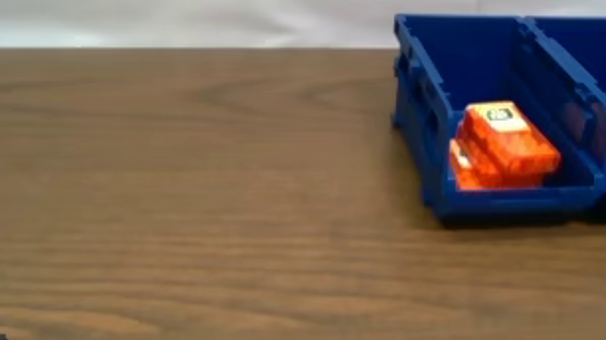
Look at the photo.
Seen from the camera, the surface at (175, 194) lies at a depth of four hundred fourteen millimetres.
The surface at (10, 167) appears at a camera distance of four hundred thirty-four millimetres.
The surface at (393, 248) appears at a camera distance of three hundred seventy-seven millimetres.
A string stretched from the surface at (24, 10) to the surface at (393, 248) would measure four hundred five millimetres.
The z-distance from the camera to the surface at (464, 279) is three hundred fifty-six millimetres.
